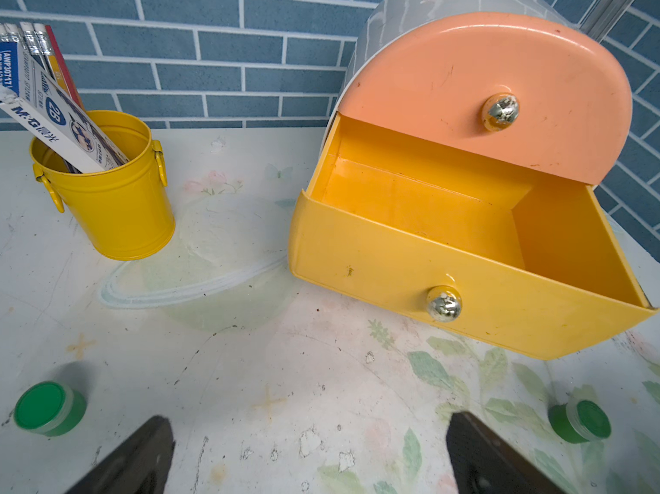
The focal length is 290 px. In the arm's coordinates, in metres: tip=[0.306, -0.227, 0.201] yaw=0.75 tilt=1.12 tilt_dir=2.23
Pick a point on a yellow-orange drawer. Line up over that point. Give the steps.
Yellow-orange drawer: at (416, 214)
Going straight down, the gripper lands at: (269, 459)
Offset right in the image ≈ 0.128 m
Offset up in the image ≈ 0.190 m
Image right, in the arm's axes = (cos(yaw), sin(yaw)) = (cos(0.75), sin(0.75)) = (0.732, 0.682)
Image up, in the arm's axes = (-sin(yaw), cos(yaw)) = (-0.682, 0.732)
Move = offset right × image right + offset up × image up = 0.128 × (0.732, 0.682) + 0.190 × (-0.682, 0.732) = (-0.036, 0.226) m
New position = tip + move = (0.306, -0.227) + (-0.036, 0.226) = (0.270, -0.001) m
Distance to move = √((-0.036)² + 0.226²) = 0.229 m
Lined up already (within 0.02 m)? 0.229 ≥ 0.02, so no
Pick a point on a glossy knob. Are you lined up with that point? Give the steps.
Glossy knob: at (442, 297)
Going straight down, the gripper lands at: (269, 459)
Offset right in the image ≈ 0.095 m
Offset up in the image ≈ 0.074 m
Image right, in the arm's axes = (cos(yaw), sin(yaw)) = (cos(0.75), sin(0.75)) = (0.732, 0.682)
Image up, in the arm's axes = (-sin(yaw), cos(yaw)) = (-0.682, 0.732)
Move = offset right × image right + offset up × image up = 0.095 × (0.732, 0.682) + 0.074 × (-0.682, 0.732) = (0.019, 0.119) m
New position = tip + move = (0.306, -0.227) + (0.019, 0.119) = (0.325, -0.108) m
Distance to move = √(0.019² + 0.119²) = 0.121 m
Lined up (within 0.02 m)? 0.121 ≥ 0.02, so no
